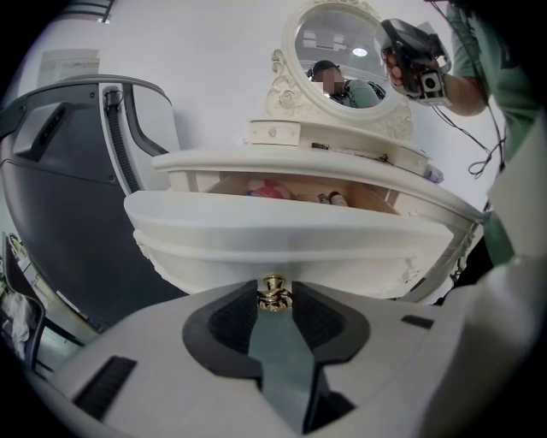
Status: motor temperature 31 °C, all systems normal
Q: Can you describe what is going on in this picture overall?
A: A gripper is at the front of an ornate white dressing table whose drawer is pulled open, with some small items inside. Above the table is an oval mirror, and a person at the right is holding up a dark handheld device. A large dark grey and white piece of furniture or equipment stands on the left.
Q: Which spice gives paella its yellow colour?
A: Saffron
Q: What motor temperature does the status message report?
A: The reported motor temperature is 31 °C.
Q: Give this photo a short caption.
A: A gripper at the open drawer of an ornate white vanity.
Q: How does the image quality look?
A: It is a bright but slightly soft wide-angle image with strong fisheye distortion and dark corners.
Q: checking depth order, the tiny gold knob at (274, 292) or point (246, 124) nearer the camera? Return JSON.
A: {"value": "tiny gold knob at (274, 292)"}
